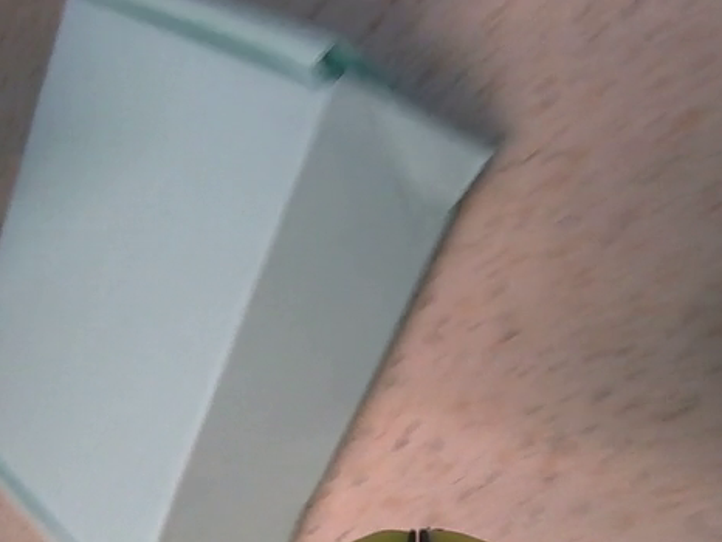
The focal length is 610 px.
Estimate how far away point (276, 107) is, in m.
0.134
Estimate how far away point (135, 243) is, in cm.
15.6
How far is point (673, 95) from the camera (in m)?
0.134
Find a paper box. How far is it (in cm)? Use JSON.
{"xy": [231, 208], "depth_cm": 14.1}
